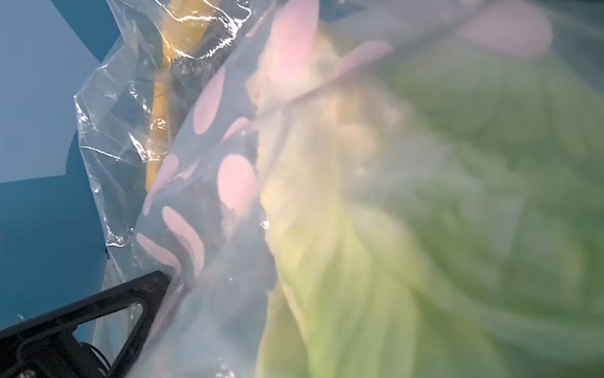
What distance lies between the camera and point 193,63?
0.273 meters

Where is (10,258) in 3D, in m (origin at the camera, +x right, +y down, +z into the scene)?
(-0.384, 0.089, 0.603)

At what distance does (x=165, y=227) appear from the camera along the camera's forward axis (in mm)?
196

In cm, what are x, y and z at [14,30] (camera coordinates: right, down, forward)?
(-28.9, -14.9, 47.0)

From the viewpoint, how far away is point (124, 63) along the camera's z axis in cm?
30.7

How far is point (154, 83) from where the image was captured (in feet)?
0.965

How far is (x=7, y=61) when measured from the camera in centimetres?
48.2

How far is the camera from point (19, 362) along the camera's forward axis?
0.588ft

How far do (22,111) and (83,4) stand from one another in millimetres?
135

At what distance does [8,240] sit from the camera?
58.9 centimetres

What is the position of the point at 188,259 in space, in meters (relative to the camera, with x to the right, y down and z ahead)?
(-0.046, 0.028, 0.181)

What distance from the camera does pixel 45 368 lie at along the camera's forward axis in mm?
182

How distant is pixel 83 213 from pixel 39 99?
0.160 m

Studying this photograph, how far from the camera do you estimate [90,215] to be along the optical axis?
2.035 ft
